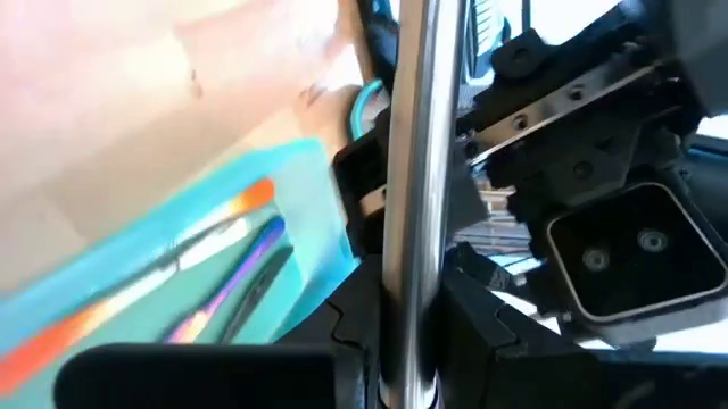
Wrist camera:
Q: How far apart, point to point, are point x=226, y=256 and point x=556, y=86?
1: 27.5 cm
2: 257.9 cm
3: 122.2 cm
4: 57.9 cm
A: 1
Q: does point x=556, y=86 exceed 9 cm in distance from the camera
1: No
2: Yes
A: 2
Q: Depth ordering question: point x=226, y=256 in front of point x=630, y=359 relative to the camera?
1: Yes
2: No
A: 2
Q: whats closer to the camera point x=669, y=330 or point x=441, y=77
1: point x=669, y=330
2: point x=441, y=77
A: 2
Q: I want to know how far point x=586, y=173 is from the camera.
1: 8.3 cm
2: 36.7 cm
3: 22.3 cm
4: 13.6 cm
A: 4
